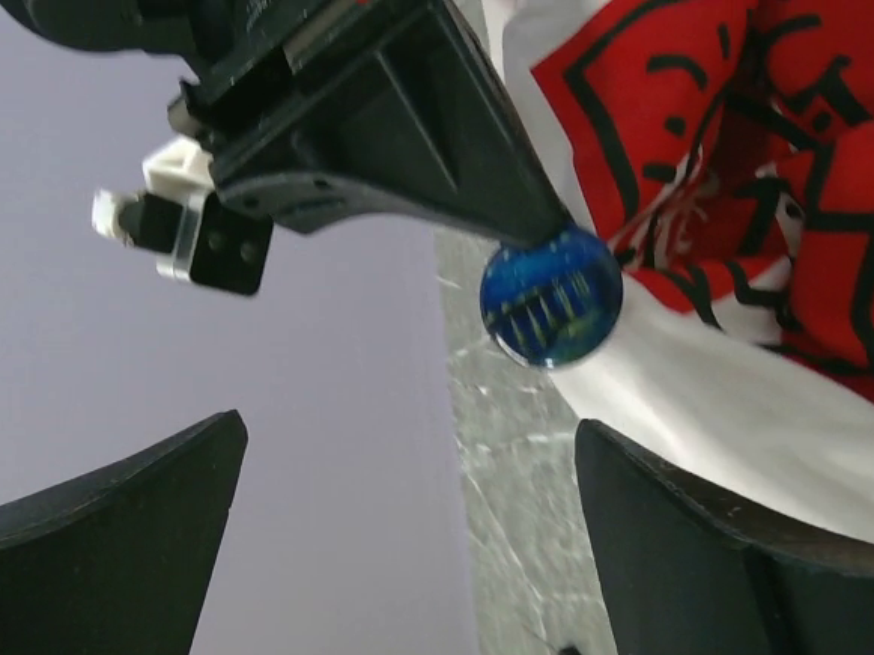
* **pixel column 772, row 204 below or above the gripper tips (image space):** above
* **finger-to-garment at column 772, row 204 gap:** 17.5cm
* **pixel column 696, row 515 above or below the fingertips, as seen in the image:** below
